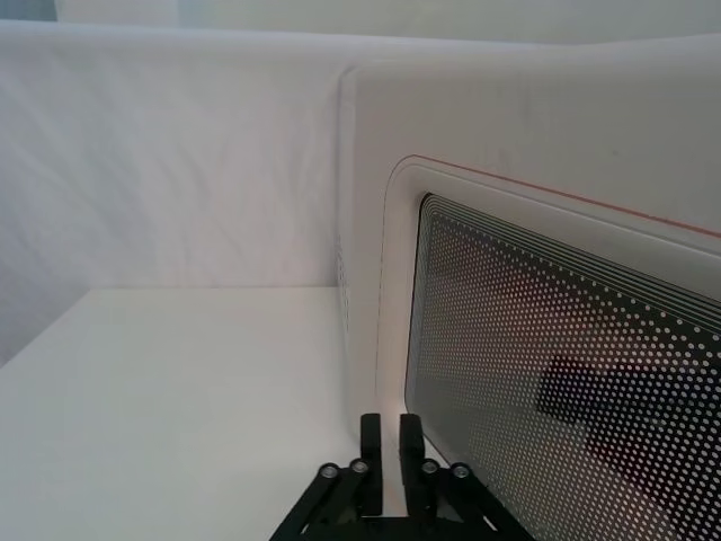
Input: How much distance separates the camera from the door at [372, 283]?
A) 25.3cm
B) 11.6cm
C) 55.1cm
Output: A
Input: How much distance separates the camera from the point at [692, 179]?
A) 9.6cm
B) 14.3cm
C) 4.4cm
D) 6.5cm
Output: A
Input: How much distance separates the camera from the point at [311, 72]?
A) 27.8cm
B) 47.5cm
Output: B
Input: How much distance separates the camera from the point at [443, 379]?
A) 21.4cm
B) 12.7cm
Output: A
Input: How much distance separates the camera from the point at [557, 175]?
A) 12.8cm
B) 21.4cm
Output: A
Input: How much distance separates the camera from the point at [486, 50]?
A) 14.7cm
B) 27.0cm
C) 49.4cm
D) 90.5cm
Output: C
